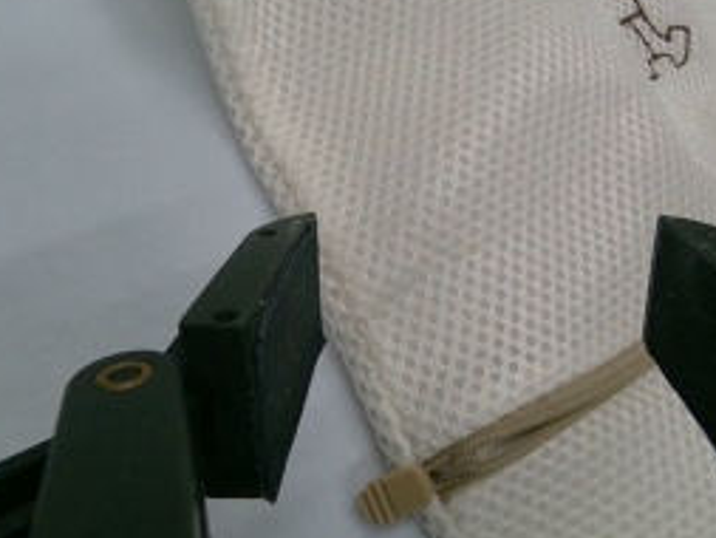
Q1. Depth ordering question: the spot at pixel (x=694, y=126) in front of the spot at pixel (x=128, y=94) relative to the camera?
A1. nope

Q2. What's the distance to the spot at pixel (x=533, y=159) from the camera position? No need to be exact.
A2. 19 cm

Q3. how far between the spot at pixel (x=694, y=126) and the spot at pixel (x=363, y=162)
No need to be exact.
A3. 15 cm

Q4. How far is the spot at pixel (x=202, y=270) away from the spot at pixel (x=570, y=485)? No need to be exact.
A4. 11 cm

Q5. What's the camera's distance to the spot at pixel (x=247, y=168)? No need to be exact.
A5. 18 cm

